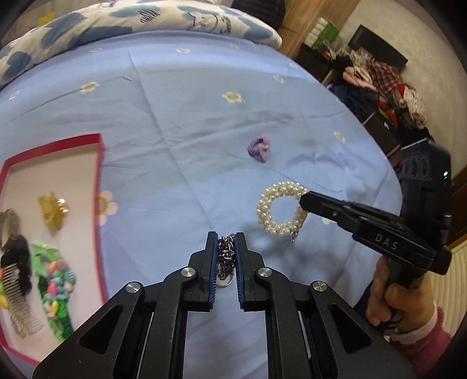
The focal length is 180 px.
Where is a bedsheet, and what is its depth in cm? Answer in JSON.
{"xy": [180, 175], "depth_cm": 22.7}
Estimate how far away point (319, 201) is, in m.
0.160
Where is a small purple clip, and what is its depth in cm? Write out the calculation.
Location: (258, 147)
Edges: (250, 142), (268, 150)
Size in the image = √((268 - 250)² + (150 - 142)²) = 20 px
Physical size ≈ 3.3 cm
Depth = focal length × physical size / size in the image = 180 × 3.3 / 20 = 29.7 cm
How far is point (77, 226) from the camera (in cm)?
15.0
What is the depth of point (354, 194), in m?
0.303
